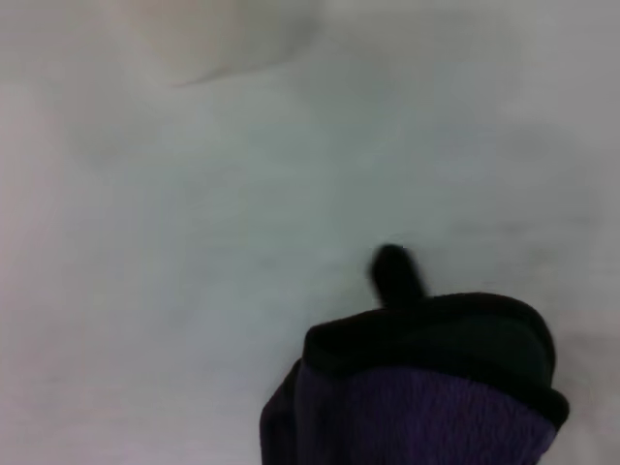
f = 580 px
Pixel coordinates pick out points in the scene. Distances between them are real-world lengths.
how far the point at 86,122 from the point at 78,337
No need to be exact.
It comes to 4 inches.

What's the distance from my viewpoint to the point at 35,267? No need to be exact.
Maybe 11 inches.

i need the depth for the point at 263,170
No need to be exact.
It's 10 inches away.

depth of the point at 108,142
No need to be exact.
Close to 11 inches.

